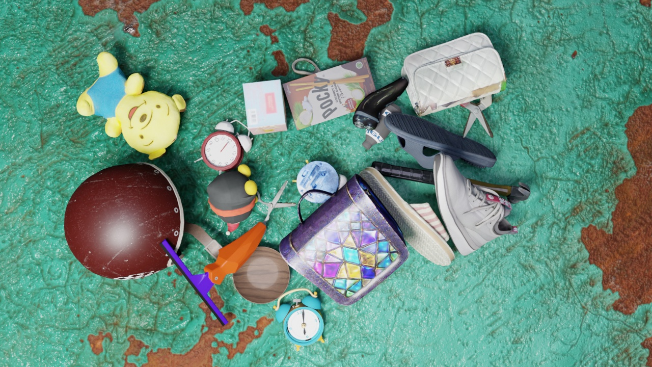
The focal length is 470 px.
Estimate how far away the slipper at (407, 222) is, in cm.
97.3
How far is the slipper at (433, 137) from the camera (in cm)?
98.3
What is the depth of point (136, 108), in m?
0.925
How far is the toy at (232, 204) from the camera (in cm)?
96.4
